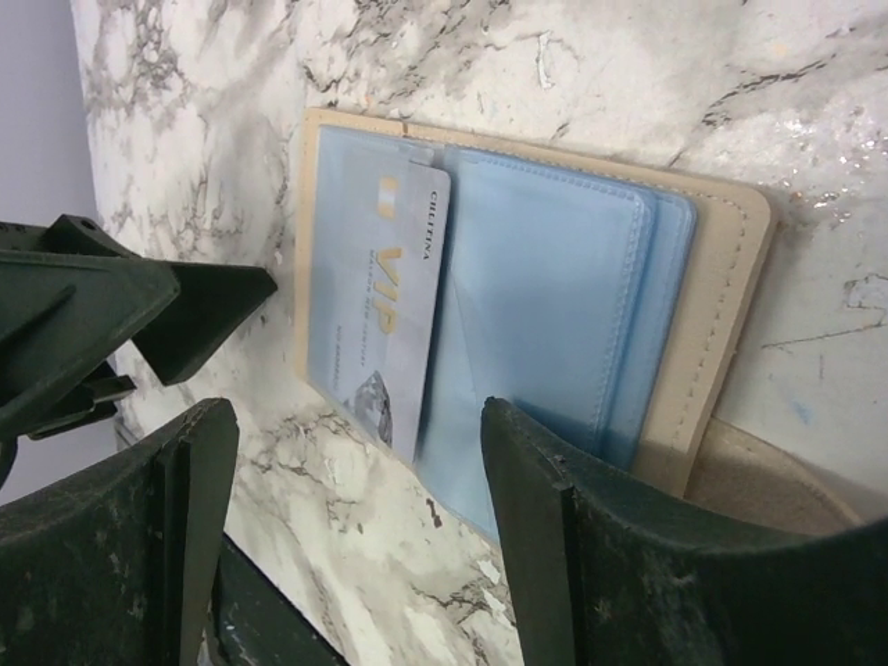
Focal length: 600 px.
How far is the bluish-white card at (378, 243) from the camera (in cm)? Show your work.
Real size ≈ 9.1 cm
Opposite edges: (365, 431), (386, 142)
Size in pixels = √((386 − 365)² + (431 − 142)²) = 290 px
Depth = focal length × real size ÷ size in pixels = 600 × 9.1 ÷ 290 = 18.8 cm
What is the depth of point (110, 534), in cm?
8.1
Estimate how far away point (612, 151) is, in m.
0.12
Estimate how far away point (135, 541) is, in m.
0.09
